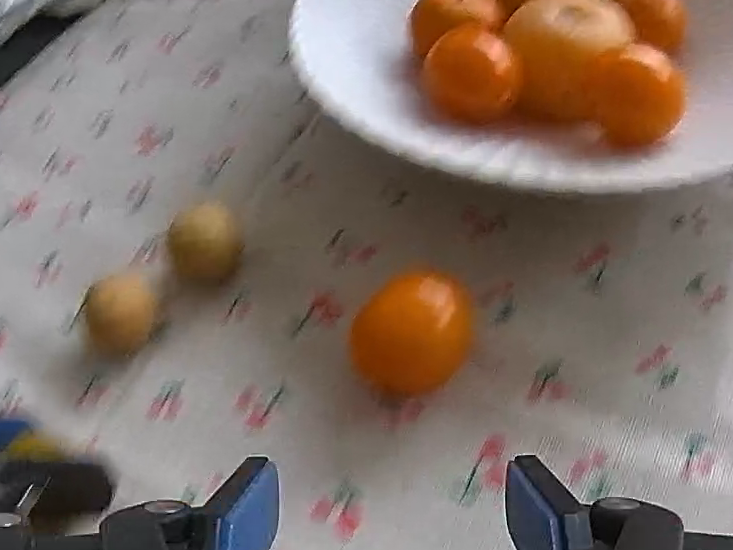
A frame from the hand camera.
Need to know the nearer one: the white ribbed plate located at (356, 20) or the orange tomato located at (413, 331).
the orange tomato

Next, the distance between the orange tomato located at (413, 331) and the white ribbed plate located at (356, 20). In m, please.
0.149 metres

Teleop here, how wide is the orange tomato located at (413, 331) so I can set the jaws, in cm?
3.9 centimetres

